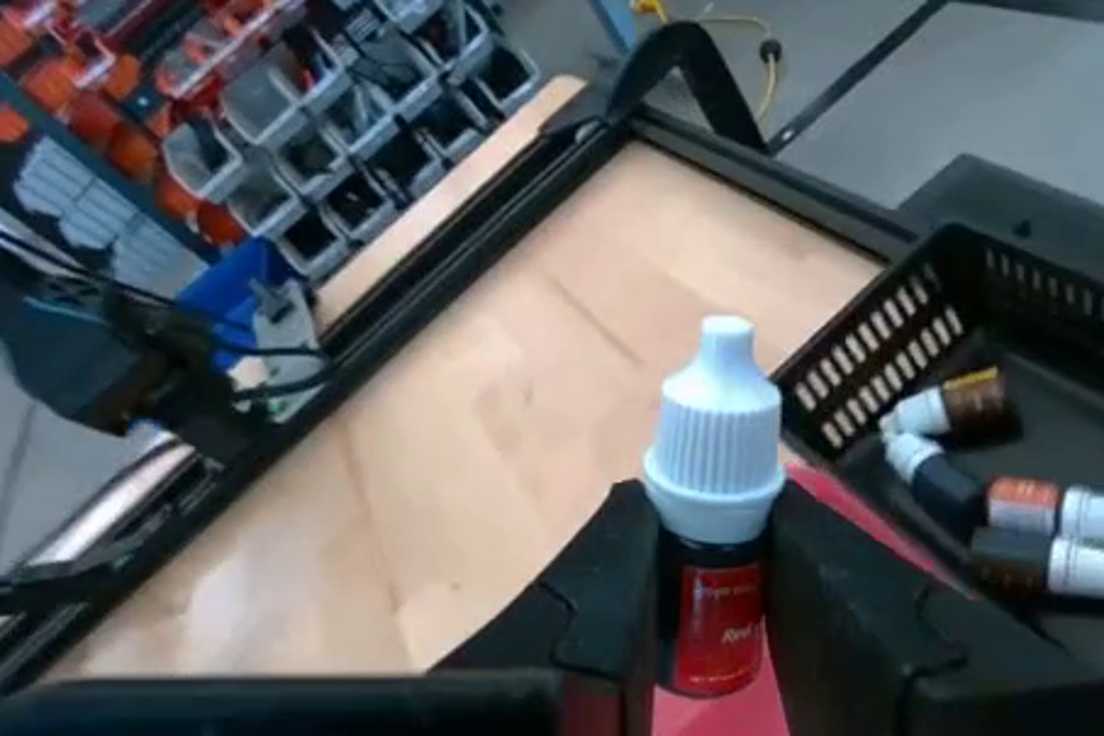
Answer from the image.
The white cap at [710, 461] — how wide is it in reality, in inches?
0.6
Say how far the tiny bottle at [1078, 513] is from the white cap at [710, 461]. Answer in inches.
8.3
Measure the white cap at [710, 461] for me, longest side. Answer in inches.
1.0
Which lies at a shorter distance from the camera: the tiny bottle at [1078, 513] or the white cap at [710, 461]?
white cap
